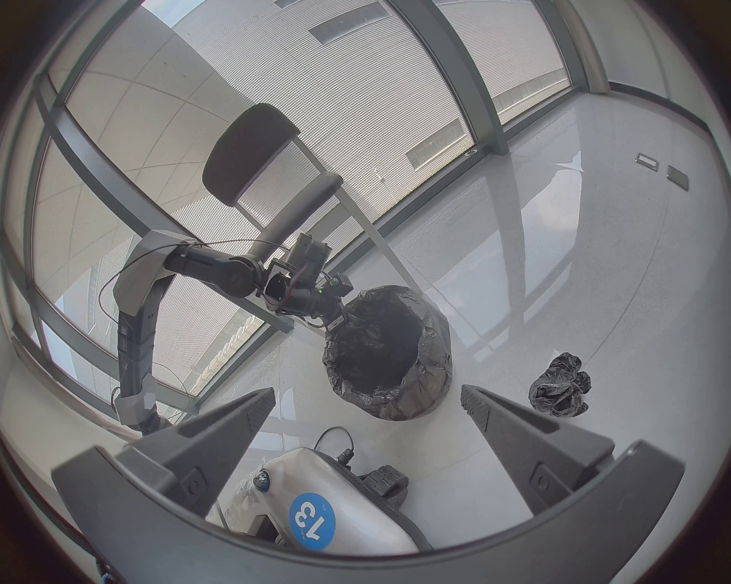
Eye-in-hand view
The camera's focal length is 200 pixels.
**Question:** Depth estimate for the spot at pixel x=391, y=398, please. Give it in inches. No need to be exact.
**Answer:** The depth is 10 in.

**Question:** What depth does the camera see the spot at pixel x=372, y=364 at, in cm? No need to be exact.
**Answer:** I'd say 43 cm.

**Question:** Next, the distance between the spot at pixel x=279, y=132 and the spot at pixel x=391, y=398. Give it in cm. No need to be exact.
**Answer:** Straight line: 83 cm.

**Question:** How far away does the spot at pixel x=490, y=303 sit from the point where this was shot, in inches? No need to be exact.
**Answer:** I'd say 19 in.

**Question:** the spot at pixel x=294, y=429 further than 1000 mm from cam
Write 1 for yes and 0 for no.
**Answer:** 0

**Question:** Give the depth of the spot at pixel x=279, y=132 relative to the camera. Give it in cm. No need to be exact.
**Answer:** I'd say 53 cm.

